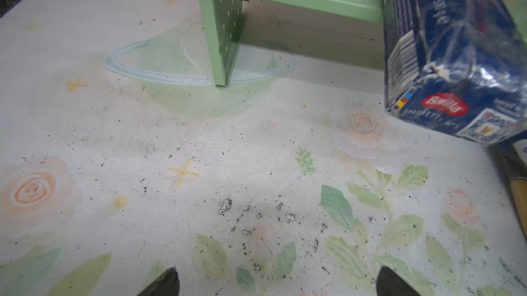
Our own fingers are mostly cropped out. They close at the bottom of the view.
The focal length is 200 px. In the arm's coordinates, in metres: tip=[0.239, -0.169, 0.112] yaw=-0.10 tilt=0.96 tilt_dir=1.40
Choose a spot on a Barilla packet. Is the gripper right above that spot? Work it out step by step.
Barilla packet: at (466, 86)
Spot straight below the gripper: (268, 281)
Gap right in the image ≈ 0.090 m
Gap up in the image ≈ 0.081 m
Image right, in the arm's axes = (cos(yaw), sin(yaw)) = (cos(-0.10), sin(-0.10)) = (0.995, -0.100)
Image up, in the arm's axes = (-sin(yaw), cos(yaw)) = (0.100, 0.995)
Move = gap right · image right + gap up · image up = 0.090 · (0.995, -0.100) + 0.081 · (0.100, 0.995) = (0.098, 0.072) m
Goal = tip + move = (0.239, -0.169) + (0.098, 0.072) = (0.337, -0.097) m
Distance to move = √(0.098² + 0.072²) = 0.122 m
Lined up (within 0.02 m)? 0.122 ≥ 0.02, so no
